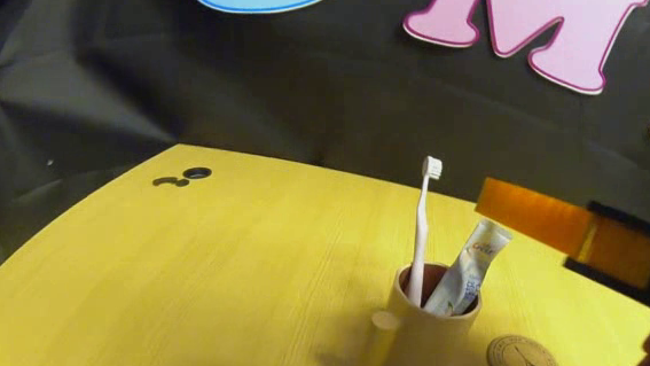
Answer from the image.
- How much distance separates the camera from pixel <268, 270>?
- It's about 16.6 inches away.
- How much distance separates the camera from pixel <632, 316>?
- It's about 15.5 inches away.
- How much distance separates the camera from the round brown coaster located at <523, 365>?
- It's about 11.8 inches away.
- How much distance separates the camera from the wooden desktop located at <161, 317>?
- It's about 13.0 inches away.
